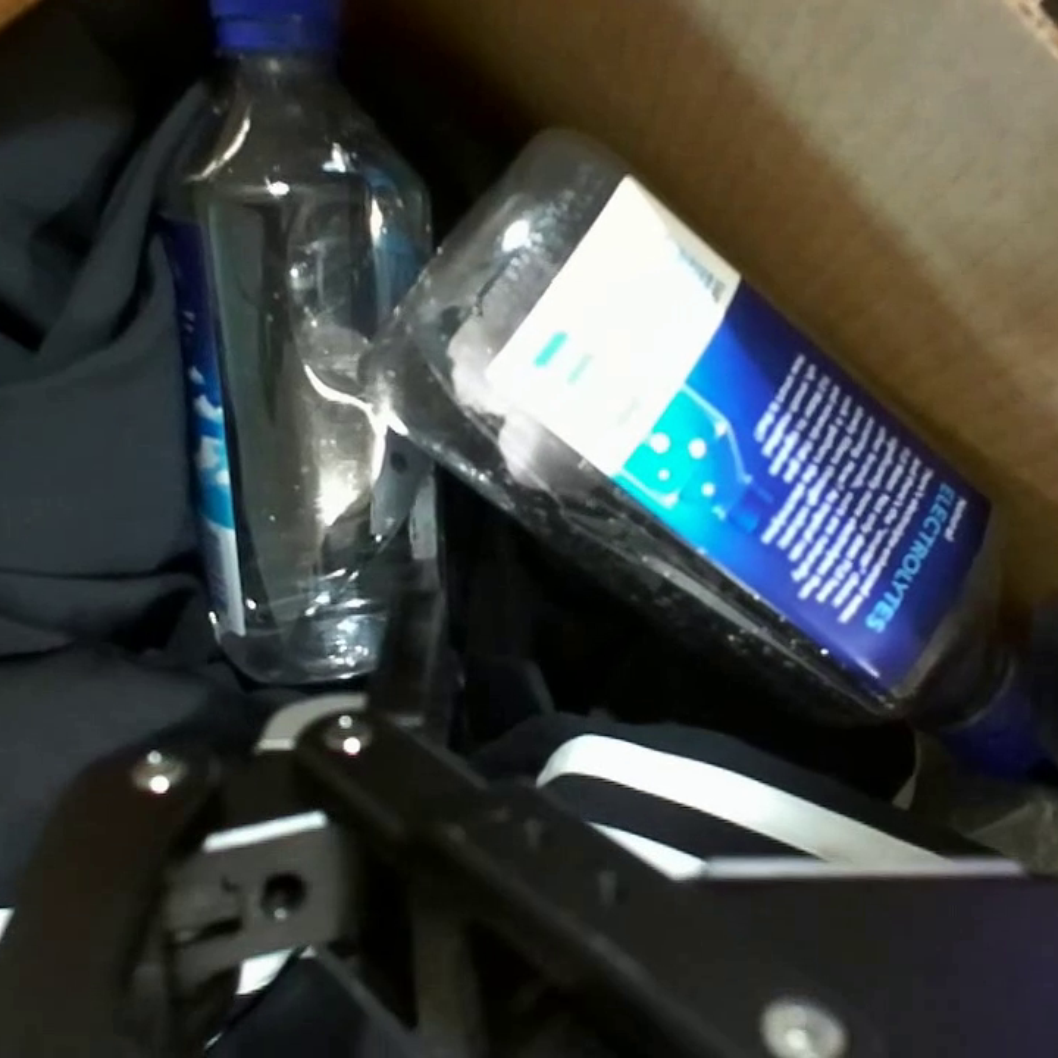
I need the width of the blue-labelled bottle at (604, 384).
Approximately 6.4cm
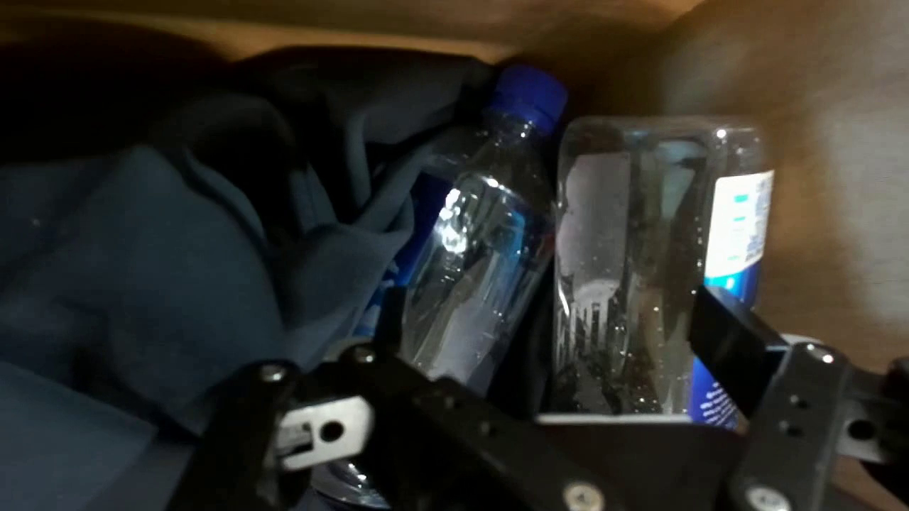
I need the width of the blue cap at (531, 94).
Approximately 2.8cm
